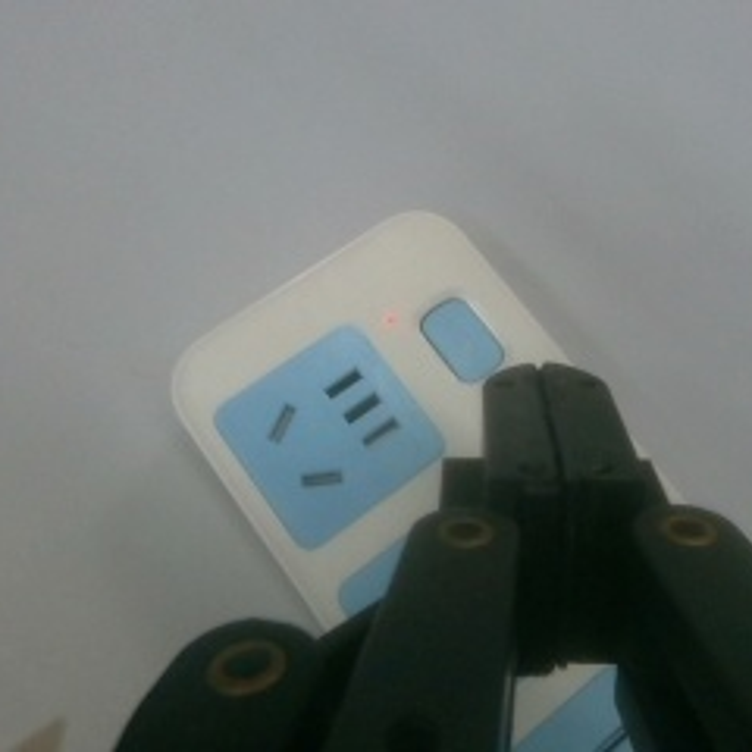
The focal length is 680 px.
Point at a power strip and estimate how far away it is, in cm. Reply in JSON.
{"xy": [330, 383], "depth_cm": 13.8}
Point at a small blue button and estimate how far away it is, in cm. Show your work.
Pixel: (459, 336)
Edge pixels: (441, 357), (483, 324)
Size in the image = √((483 - 441)² + (357 - 324)²) = 53 px
True size ≈ 1.1 cm
Depth = focal length · true size / size in the image = 680 · 1.1 / 53 = 14.1 cm
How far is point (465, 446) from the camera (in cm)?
13.7
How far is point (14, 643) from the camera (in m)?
0.146
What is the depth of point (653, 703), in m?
0.069
